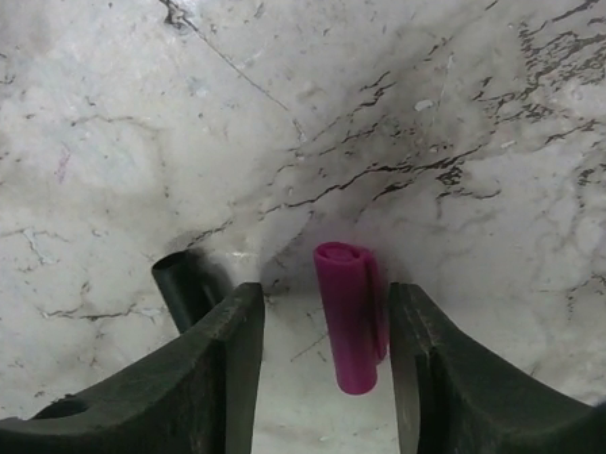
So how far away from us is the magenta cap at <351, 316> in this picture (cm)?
14.8 centimetres

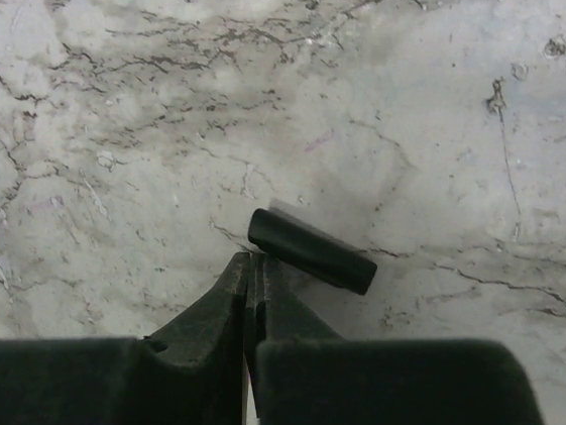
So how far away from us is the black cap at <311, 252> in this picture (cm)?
13.7 centimetres

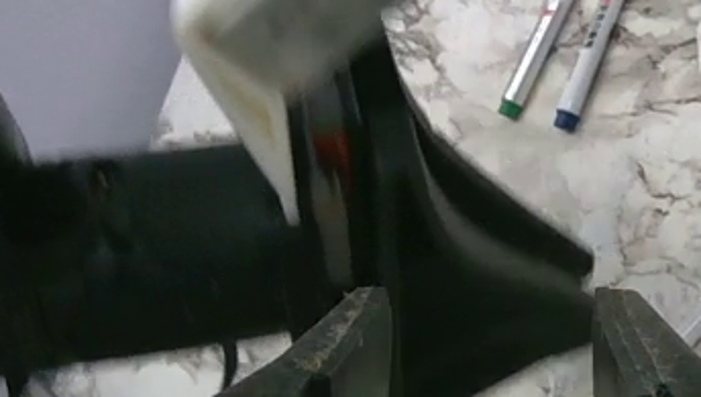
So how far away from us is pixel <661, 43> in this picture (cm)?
35.5 centimetres

